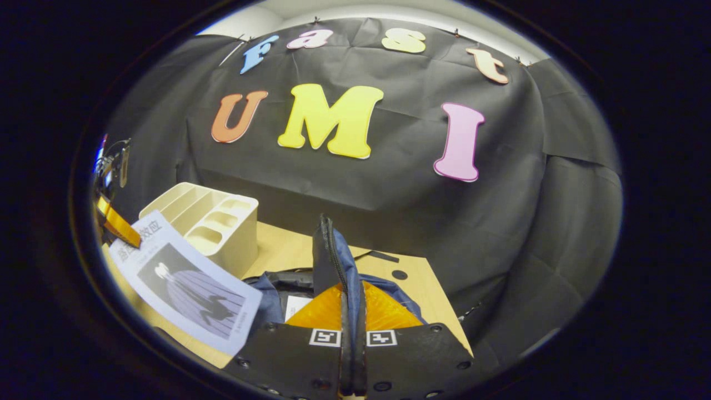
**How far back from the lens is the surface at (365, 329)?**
2.9 in

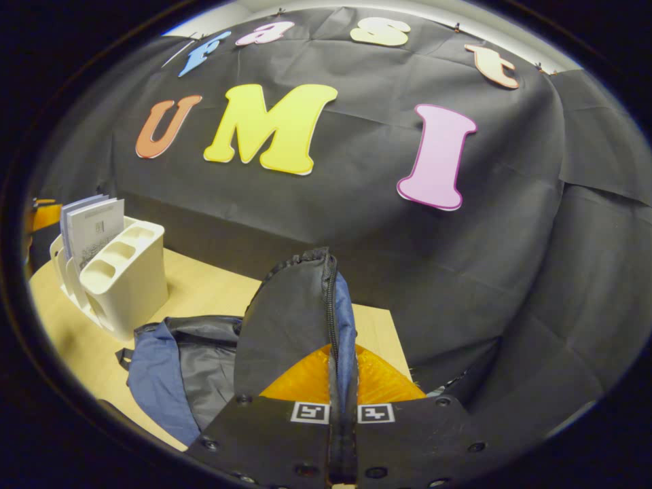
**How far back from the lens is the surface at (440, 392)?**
23.5 in

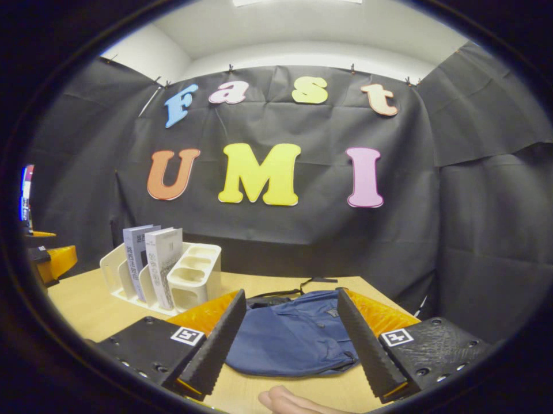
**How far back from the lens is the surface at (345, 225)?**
29.5 in

